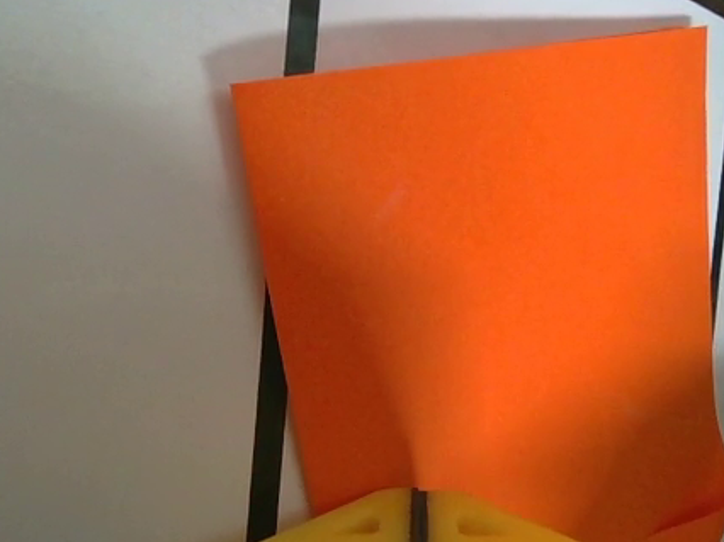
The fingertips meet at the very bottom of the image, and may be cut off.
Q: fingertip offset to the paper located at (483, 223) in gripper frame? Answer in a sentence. Relative to the gripper's fingertips, the paper is positioned 0.4 inches to the right, 1.4 inches up and 0.9 inches forward.
